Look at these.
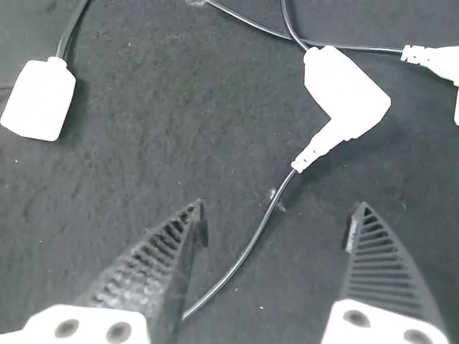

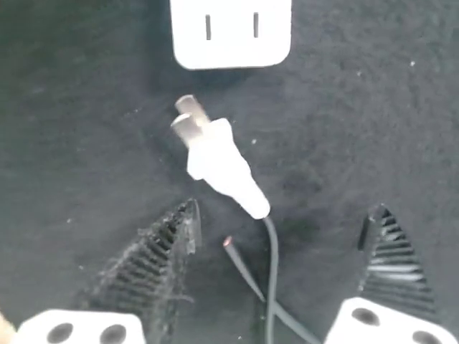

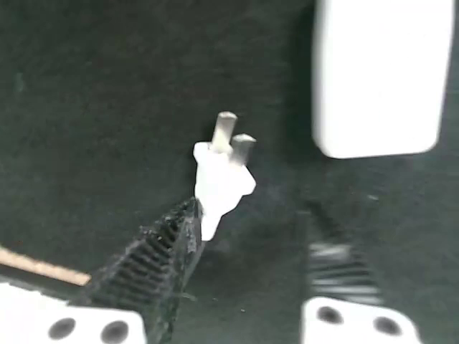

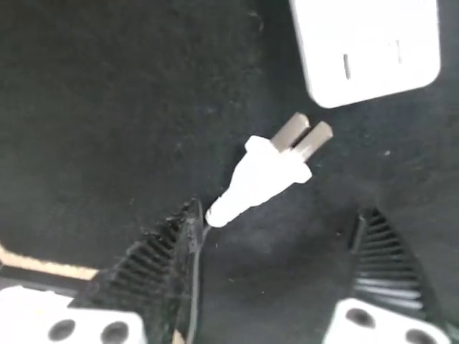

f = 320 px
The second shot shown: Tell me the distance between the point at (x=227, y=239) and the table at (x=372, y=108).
77 millimetres
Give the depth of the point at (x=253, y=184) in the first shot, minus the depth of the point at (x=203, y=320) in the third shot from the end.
45 millimetres
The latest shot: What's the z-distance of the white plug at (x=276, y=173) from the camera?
111 millimetres
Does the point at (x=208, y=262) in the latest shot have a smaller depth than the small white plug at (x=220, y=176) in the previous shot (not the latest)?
no
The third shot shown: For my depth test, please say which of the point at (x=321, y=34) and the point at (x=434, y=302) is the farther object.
the point at (x=434, y=302)
